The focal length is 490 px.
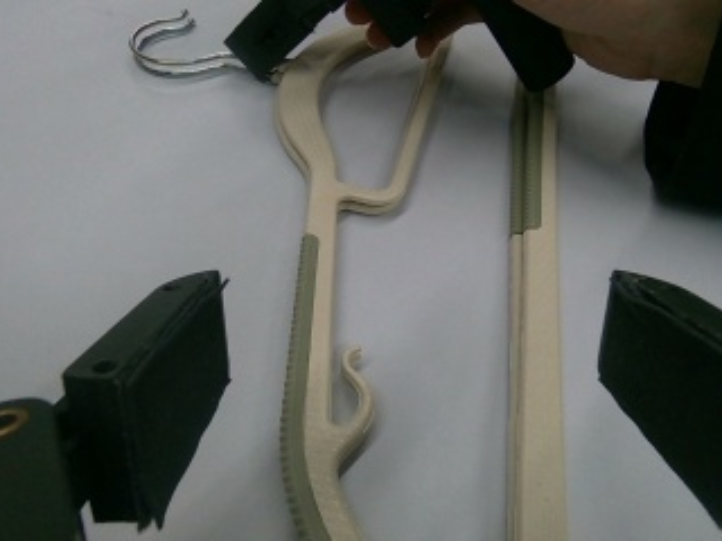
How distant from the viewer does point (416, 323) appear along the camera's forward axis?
15.3 cm

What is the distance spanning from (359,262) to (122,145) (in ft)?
0.37

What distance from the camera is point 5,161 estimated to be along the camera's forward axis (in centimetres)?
18.7

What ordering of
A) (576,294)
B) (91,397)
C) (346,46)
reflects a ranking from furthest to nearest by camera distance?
(346,46) > (576,294) > (91,397)

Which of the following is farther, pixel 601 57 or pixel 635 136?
pixel 635 136

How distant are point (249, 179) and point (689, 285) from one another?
0.538ft

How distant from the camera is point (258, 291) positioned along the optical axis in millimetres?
156

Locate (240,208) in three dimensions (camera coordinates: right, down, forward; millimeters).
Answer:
(-44, -23, 179)

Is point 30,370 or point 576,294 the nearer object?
point 30,370

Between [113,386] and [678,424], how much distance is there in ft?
0.28

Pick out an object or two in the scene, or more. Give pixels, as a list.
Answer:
- hangers (321, 339)

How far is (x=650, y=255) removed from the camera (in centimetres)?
17.6

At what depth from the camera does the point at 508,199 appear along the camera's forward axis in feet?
0.63

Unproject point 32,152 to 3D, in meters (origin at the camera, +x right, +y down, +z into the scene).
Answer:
(-0.129, -0.047, 0.191)

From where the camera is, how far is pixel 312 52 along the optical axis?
0.788ft

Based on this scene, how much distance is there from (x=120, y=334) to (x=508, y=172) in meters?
0.17

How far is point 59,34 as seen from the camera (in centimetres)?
24.6

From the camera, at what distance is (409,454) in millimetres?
127
